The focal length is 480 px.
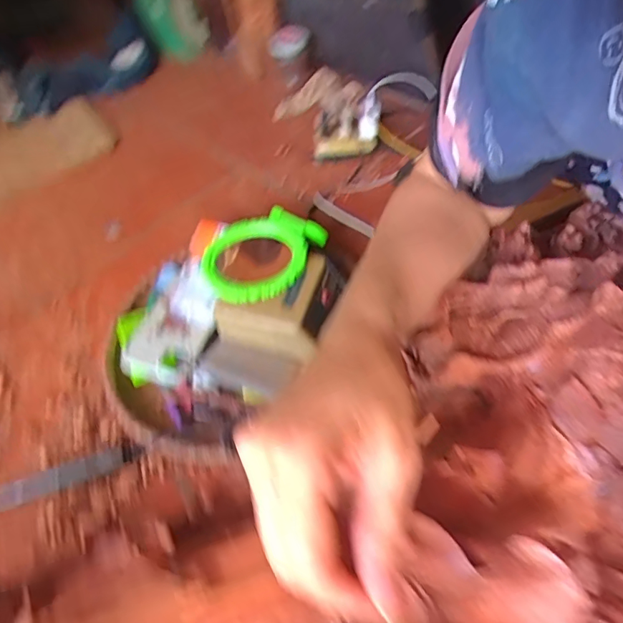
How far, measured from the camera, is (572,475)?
0.925ft

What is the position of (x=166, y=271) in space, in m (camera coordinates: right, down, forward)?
(-0.198, -0.054, 0.662)

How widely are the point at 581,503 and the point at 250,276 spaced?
0.72m

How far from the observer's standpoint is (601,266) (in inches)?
12.95

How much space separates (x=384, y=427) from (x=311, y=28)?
35.17 inches

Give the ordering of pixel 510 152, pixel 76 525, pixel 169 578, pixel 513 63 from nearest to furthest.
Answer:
pixel 169 578
pixel 513 63
pixel 510 152
pixel 76 525

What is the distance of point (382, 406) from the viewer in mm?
201

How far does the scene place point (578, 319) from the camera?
0.30 metres

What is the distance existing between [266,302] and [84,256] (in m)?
0.38

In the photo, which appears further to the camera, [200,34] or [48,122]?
[200,34]

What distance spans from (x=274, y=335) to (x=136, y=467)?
0.661 ft

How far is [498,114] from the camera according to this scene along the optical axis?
0.904 feet

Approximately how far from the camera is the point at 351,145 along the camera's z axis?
0.81 m

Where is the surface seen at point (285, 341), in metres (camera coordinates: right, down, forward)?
(-0.029, 0.033, 0.541)

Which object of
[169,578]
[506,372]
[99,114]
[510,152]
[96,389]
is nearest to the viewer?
[169,578]

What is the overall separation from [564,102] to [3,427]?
638 mm

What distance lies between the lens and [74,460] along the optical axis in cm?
51.7

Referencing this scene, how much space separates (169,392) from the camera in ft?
1.80

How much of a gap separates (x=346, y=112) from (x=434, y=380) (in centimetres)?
60.7

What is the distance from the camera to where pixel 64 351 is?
0.62 meters

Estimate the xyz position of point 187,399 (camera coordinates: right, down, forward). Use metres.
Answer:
(-0.143, 0.101, 0.558)

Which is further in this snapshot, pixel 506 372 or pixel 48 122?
pixel 48 122

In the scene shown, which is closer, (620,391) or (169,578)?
(169,578)
